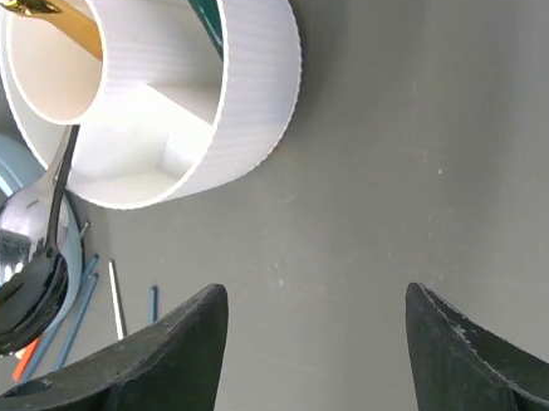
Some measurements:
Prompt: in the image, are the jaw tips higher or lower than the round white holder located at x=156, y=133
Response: lower

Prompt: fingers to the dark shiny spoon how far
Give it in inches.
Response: 5.7 inches

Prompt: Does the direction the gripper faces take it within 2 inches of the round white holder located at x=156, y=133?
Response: no

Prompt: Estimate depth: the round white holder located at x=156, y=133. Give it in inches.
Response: 11.8 inches

